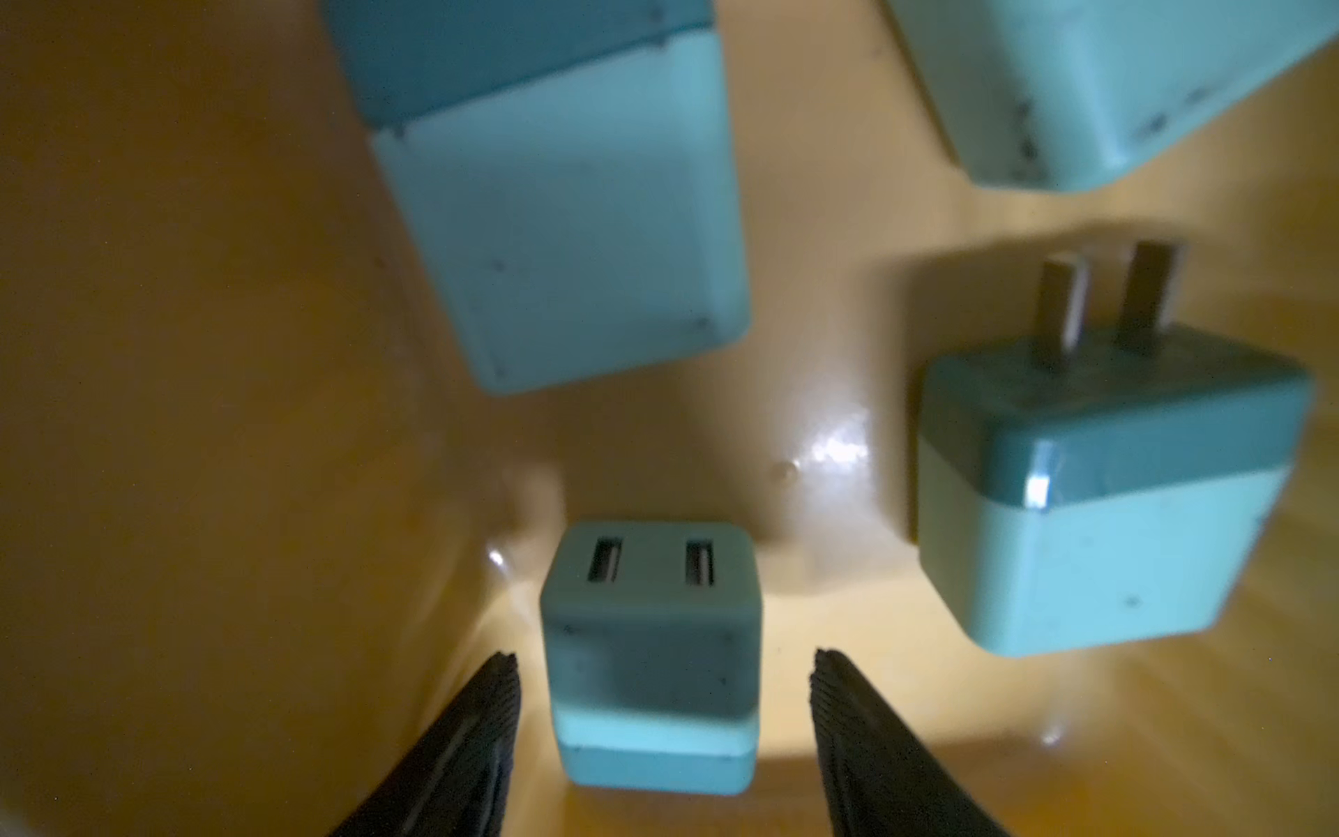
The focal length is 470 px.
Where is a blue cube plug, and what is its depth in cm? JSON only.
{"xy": [653, 594], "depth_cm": 8.3}
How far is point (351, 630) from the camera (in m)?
0.076
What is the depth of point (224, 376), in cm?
6.2
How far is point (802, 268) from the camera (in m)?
0.081
